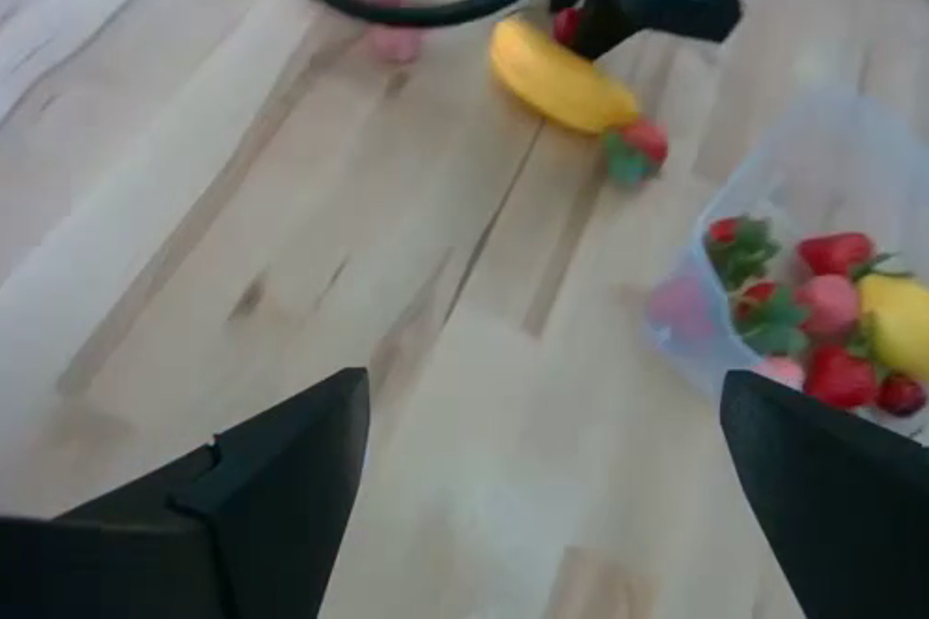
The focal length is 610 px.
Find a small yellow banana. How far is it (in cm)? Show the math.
Location: (556, 81)
Opposite edges: (493, 41), (624, 124)
Span in the image = √((624 − 493)² + (124 − 41)²) = 155 px
Physical span ≈ 8.5 cm
Depth = focal length × physical span / span in the image = 610 × 8.5 / 155 = 33.5 cm
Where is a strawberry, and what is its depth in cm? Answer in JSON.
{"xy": [834, 254], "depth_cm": 31.1}
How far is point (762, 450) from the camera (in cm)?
9.3
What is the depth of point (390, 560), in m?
0.242
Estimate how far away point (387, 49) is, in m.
0.329
